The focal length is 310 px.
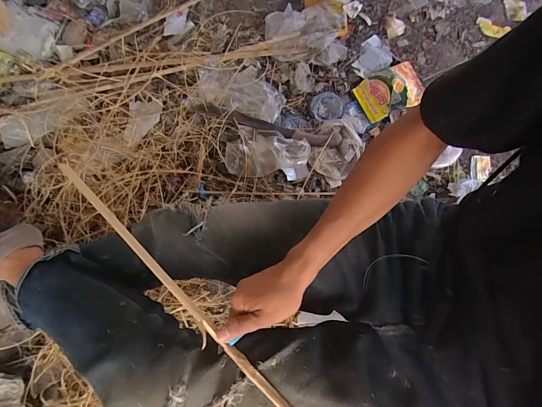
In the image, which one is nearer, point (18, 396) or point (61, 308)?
point (61, 308)

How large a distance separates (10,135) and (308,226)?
81.9 cm

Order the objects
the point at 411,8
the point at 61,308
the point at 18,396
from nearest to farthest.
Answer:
the point at 61,308, the point at 18,396, the point at 411,8

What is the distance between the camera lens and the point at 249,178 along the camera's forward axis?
0.793 metres

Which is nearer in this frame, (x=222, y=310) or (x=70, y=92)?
(x=222, y=310)

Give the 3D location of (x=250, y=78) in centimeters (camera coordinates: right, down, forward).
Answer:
(-5.9, -35.9, 89.5)

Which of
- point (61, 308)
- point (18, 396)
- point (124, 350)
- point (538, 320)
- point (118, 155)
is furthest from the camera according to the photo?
point (118, 155)

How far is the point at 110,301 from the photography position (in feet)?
1.635

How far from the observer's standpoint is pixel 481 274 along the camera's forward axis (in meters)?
0.354

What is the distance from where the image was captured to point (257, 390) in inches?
15.23

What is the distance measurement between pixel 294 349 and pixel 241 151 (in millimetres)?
519

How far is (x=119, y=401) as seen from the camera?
0.374m

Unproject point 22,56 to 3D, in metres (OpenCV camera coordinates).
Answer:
(-0.715, -0.422, 0.902)

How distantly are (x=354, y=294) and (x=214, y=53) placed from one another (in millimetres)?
780

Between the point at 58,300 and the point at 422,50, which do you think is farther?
the point at 422,50

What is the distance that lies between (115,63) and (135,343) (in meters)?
0.805

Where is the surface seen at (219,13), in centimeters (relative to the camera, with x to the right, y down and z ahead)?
(-15.4, -56.7, 93.4)

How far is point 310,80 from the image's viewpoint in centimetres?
88.7

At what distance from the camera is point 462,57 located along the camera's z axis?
0.879 m

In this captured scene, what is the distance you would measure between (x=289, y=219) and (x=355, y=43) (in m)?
0.682

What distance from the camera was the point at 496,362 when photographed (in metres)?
0.339

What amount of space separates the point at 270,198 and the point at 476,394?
556 millimetres

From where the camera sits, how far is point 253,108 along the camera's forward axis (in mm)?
860
